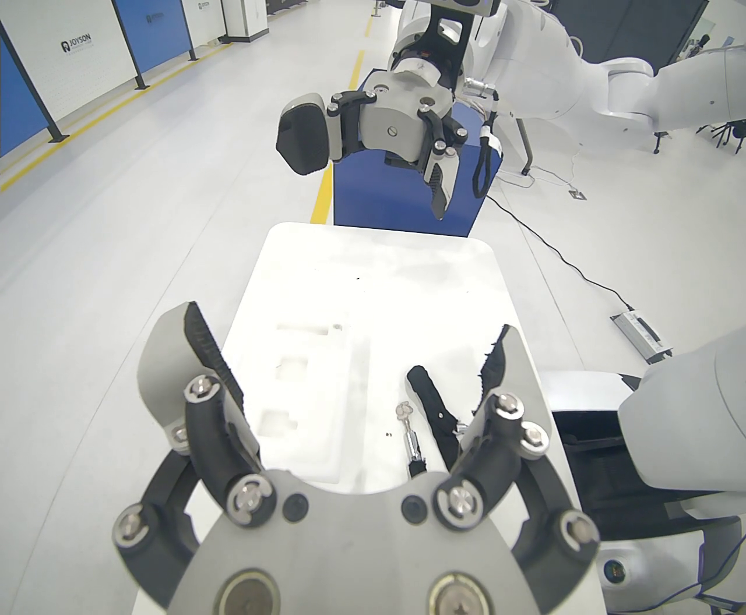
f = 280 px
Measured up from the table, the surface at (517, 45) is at 43 cm.
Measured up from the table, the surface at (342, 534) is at 39 cm.
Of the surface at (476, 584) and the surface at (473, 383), the surface at (476, 584) is higher.
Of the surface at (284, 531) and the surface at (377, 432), the surface at (284, 531) is higher.
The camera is 46 cm above the table.
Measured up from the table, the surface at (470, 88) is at 40 cm.
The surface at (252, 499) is 39 cm above the table.
